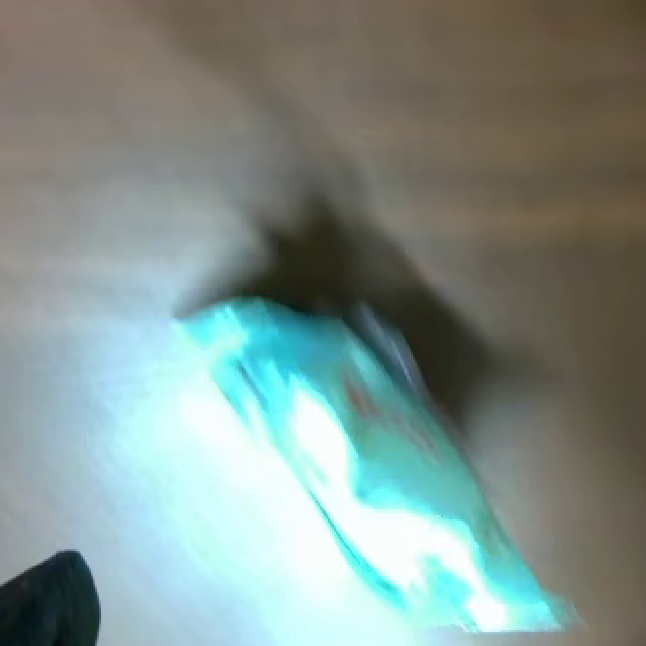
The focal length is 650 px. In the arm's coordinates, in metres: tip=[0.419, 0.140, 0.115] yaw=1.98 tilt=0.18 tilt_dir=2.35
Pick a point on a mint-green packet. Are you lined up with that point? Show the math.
Mint-green packet: pixel (340, 438)
Where the gripper would land: (339, 327)
Offset right in the image: about -0.003 m
Offset up in the image: about -0.013 m
Image right, in the arm's axes = (cos(yaw), sin(yaw)) = (cos(1.98), sin(1.98)) = (-0.398, 0.917)
Image up, in the arm's axes = (-sin(yaw), cos(yaw)) = (-0.917, -0.398)
Move = offset right * image right + offset up * image up = -0.003 * (-0.398, 0.917) + (-0.013) * (-0.917, -0.398) = (0.013, 0.002) m
New position = tip + move = (0.419, 0.140) + (0.013, 0.002) = (0.432, 0.142) m
Length of the move = sqrt(0.013^2 + 0.002^2) = 0.013 m
Lined up (within 0.02 m)? 0.013 < 0.02, so yes
